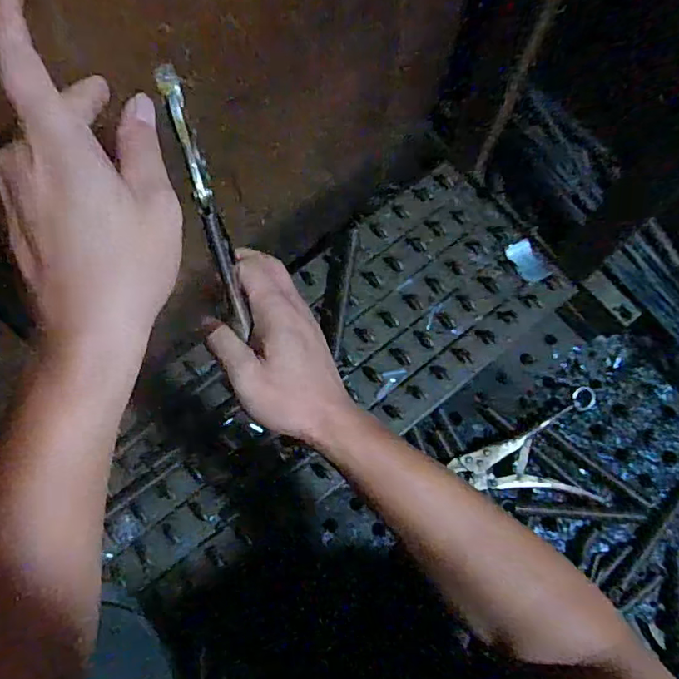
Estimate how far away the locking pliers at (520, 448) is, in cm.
84.4
